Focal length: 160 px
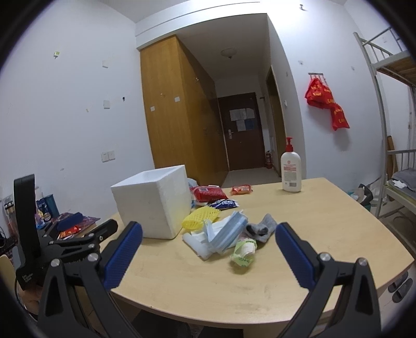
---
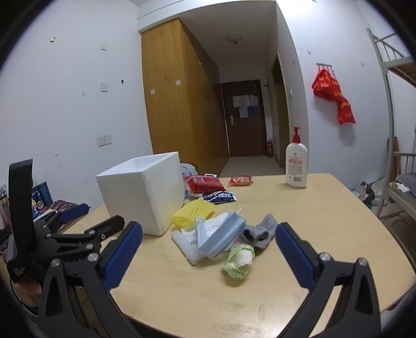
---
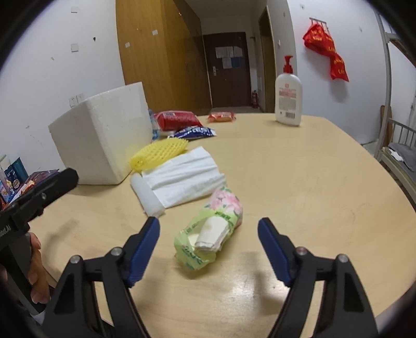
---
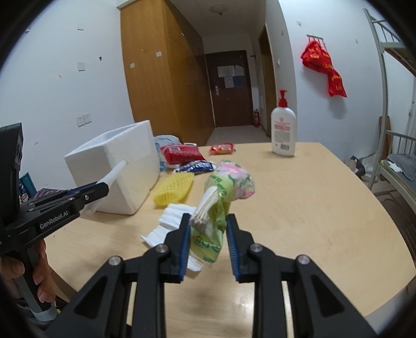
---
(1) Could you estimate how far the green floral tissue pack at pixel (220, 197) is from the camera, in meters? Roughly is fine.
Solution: The green floral tissue pack at pixel (220, 197) is at a depth of 0.10 meters.
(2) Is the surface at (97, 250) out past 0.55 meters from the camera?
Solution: no
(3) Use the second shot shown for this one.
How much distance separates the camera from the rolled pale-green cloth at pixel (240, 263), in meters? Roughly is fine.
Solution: The distance between the camera and the rolled pale-green cloth at pixel (240, 263) comes out to 0.21 meters.
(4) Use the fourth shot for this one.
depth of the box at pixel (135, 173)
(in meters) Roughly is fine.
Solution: The camera sees the box at pixel (135, 173) at a depth of 0.32 meters.
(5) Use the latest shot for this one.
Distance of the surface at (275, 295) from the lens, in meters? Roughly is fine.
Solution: From the look of it, the surface at (275, 295) is 0.04 meters from the camera.
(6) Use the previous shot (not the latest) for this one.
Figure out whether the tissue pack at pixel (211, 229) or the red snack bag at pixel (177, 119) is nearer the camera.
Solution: Looking at the red snack bag at pixel (177, 119) and the tissue pack at pixel (211, 229), what sits nearer the lens is the tissue pack.
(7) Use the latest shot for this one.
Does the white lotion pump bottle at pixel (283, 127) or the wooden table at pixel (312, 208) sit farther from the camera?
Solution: As for the white lotion pump bottle at pixel (283, 127) and the wooden table at pixel (312, 208), the farther away is the white lotion pump bottle.
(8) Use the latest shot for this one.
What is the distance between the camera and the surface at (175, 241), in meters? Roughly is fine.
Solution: The estimated depth of the surface at (175, 241) from the camera is 0.08 meters.
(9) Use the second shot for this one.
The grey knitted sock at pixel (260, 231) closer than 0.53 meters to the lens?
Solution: yes
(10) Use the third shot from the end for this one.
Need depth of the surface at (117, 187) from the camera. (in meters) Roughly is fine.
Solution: From the look of it, the surface at (117, 187) is 0.32 meters from the camera.
